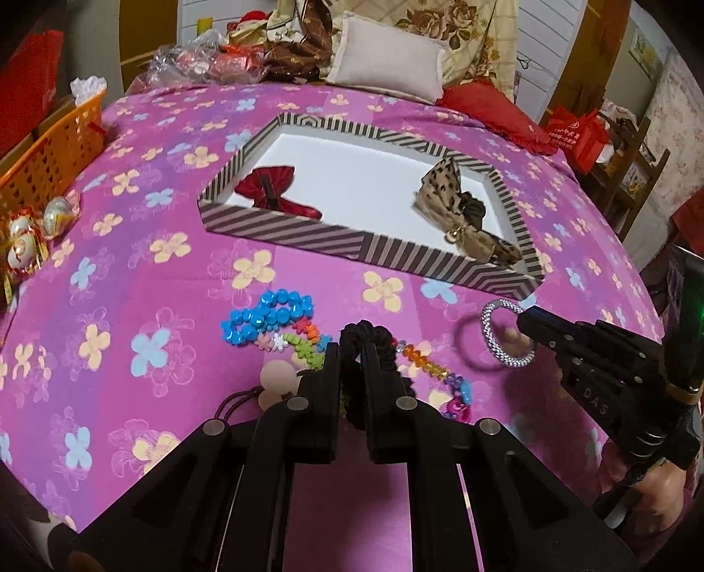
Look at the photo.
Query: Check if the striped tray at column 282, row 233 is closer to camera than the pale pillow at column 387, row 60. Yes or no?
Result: Yes
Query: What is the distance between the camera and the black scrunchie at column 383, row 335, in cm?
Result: About 14.5 cm from the camera.
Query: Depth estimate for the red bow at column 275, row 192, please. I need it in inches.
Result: I'd say 9.8 in.
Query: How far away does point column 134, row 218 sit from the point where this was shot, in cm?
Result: Approximately 22.1 cm.
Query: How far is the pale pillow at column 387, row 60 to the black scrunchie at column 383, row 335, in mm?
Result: That's roughly 957 mm.
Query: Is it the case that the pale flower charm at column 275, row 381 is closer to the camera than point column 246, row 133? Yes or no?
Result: Yes
